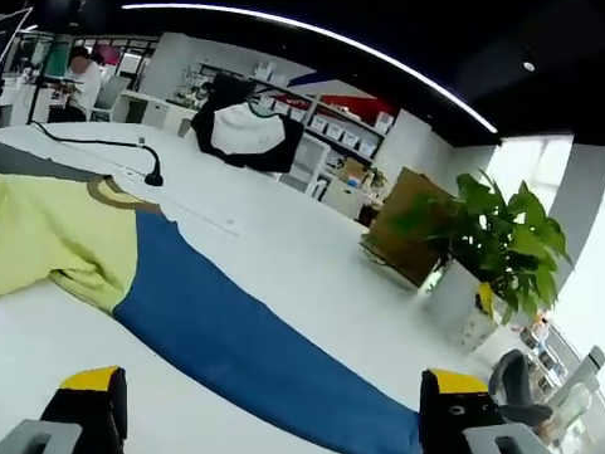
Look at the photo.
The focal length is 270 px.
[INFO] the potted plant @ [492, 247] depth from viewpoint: 41.3 centimeters
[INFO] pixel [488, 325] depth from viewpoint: 39.3 centimeters
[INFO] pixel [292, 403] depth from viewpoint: 17.5 centimeters
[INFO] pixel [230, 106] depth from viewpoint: 104.7 centimeters
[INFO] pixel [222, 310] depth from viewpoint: 23.6 centimeters
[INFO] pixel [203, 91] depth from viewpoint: 401.2 centimeters
